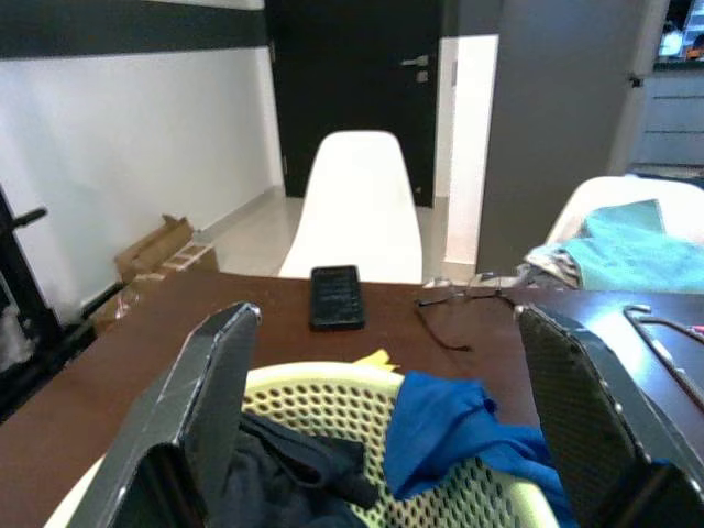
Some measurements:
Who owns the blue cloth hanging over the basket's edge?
The photo can't tell us who owns it.
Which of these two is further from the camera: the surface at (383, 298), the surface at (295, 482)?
surface at (383, 298)
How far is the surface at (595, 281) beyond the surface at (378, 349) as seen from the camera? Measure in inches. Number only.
10.7
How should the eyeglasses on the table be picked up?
Grip them gently by the frame, without squeezing the lenses or bending the arms.
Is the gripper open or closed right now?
It's open.
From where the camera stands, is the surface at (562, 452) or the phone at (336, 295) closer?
surface at (562, 452)
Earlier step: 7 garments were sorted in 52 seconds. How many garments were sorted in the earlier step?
In the earlier step, 7 garments were sorted.
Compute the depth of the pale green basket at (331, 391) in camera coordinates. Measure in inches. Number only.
14.1
